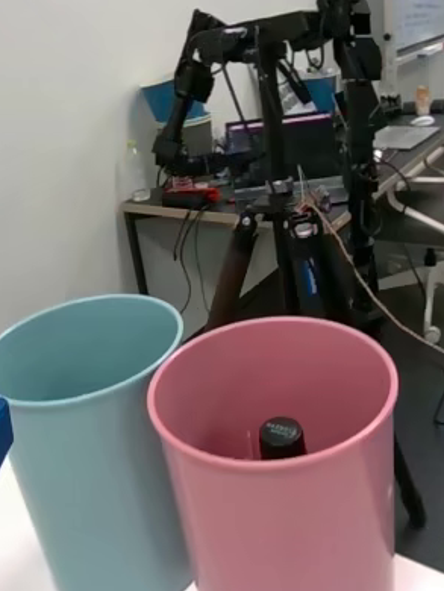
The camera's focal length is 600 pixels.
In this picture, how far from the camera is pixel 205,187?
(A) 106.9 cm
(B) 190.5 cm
B
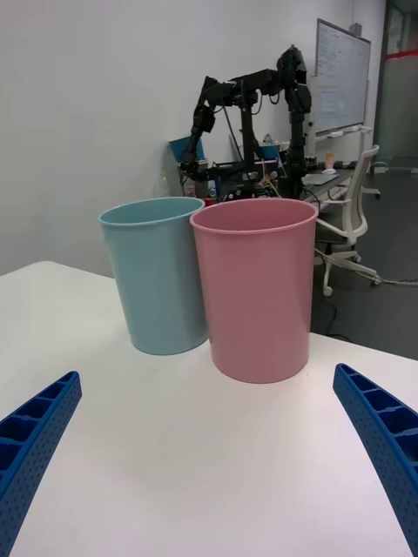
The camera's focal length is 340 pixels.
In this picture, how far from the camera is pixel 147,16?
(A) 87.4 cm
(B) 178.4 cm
B
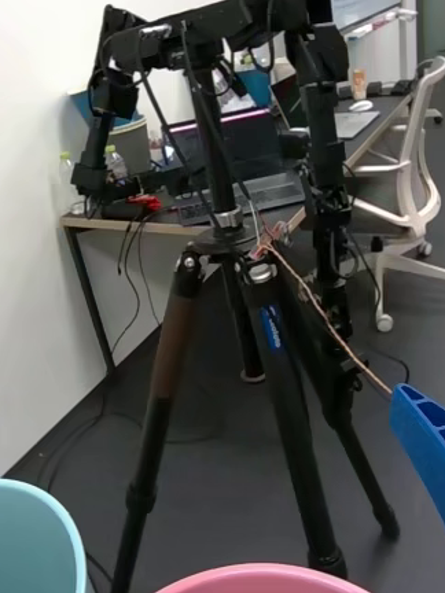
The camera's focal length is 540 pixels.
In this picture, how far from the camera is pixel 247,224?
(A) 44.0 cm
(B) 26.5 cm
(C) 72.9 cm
C
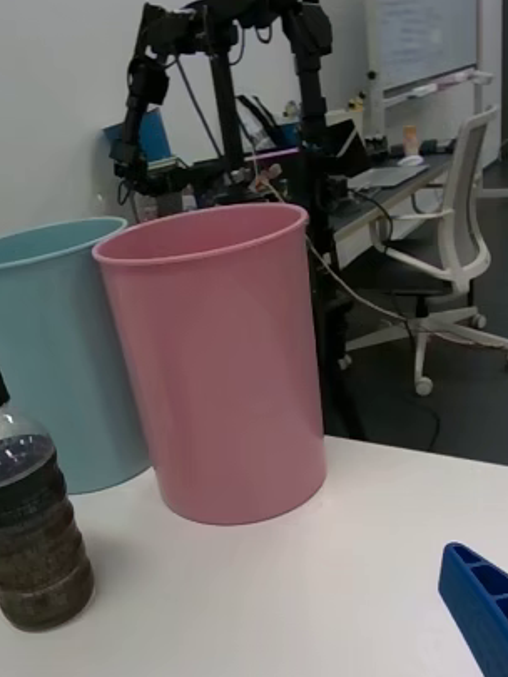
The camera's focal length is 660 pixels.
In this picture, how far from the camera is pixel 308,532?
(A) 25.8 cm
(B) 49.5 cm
B
